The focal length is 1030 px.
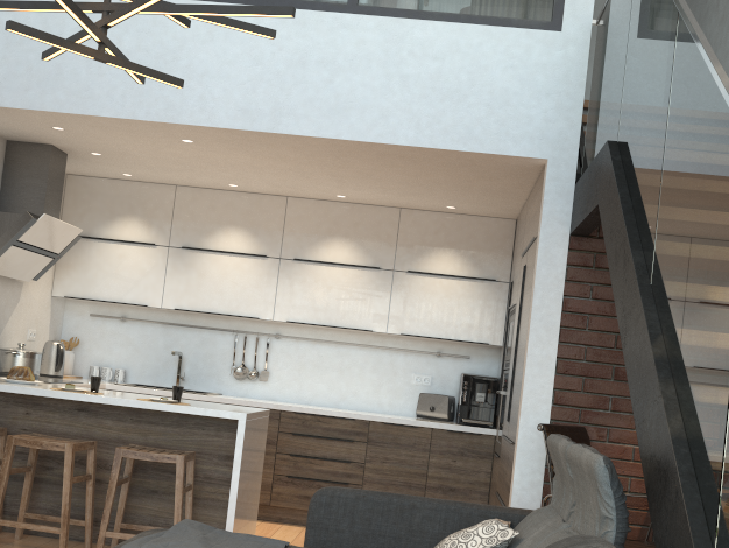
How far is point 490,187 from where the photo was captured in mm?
6589

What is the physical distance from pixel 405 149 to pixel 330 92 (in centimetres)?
52

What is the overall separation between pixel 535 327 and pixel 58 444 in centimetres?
260

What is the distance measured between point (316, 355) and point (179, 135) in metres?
2.49

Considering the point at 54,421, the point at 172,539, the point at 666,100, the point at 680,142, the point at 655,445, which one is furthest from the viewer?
the point at 54,421

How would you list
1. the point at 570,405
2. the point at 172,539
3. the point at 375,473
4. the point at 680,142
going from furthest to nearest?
the point at 375,473 → the point at 570,405 → the point at 172,539 → the point at 680,142

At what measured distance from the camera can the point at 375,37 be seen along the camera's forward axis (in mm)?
5766

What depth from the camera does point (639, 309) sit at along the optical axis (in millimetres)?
3353

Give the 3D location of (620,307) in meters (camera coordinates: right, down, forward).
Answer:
(0.92, 0.12, 3.73)

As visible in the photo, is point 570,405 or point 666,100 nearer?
point 666,100

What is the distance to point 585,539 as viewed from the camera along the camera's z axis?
2.78m

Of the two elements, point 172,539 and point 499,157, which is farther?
point 499,157

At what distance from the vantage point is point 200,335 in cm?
809

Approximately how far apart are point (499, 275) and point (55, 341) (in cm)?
330

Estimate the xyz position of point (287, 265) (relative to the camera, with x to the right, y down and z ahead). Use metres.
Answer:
(-0.58, -0.06, 7.78)

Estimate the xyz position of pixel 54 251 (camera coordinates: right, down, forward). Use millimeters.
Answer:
(-2155, -156, 7165)

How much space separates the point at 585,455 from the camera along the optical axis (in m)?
3.14

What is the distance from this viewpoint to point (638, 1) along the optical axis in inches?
175

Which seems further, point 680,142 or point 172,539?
point 172,539

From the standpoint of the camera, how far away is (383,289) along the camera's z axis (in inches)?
303

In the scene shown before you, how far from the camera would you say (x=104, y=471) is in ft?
19.2

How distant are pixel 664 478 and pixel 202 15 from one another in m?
1.87

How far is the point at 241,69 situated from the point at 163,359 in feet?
10.0
